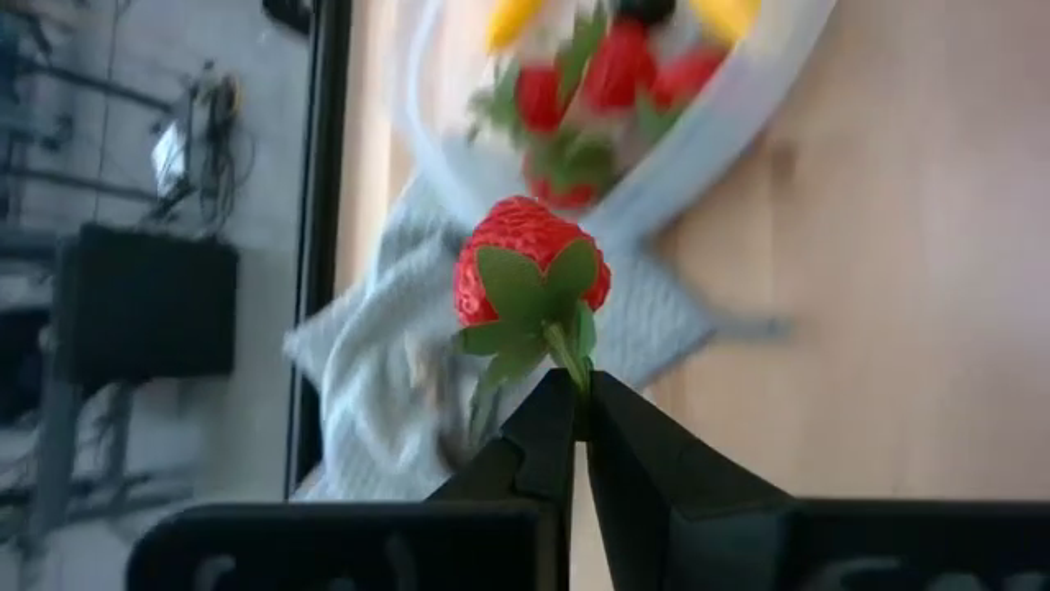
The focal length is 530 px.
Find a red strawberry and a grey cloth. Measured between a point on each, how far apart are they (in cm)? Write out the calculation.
Red strawberry: at (529, 274), depth ≈ 10.6 cm
Grey cloth: at (378, 370), depth ≈ 23.9 cm
Gap in the image plane ≈ 7.7 cm
Depth gap = 23.9 - 10.6 = 13.3 cm
Total distance = √(gap in the image plane² + depth gap²) = √(7.7² + 13.3²) = 15.4 cm
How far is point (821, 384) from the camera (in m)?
0.177
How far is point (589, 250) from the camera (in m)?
0.110
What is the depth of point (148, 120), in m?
2.988
